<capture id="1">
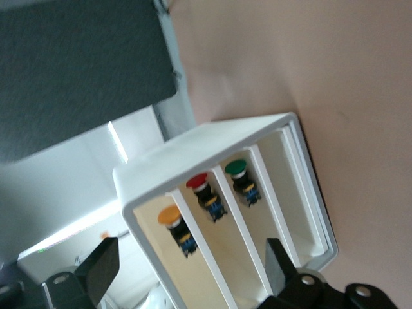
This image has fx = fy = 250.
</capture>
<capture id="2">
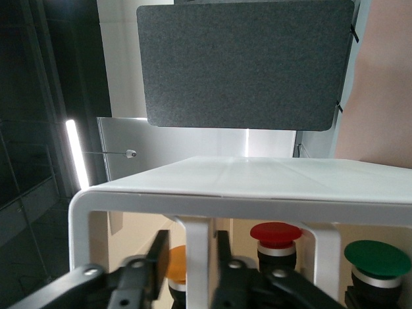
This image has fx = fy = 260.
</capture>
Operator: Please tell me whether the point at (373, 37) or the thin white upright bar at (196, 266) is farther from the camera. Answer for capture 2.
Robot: It's the point at (373, 37).
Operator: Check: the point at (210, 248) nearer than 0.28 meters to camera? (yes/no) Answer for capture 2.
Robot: Yes
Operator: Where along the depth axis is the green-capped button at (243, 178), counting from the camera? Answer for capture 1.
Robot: I'd estimate 0.415 meters.
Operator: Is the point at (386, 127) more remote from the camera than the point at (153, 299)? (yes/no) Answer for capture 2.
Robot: Yes
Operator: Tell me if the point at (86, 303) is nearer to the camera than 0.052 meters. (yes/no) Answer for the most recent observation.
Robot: No
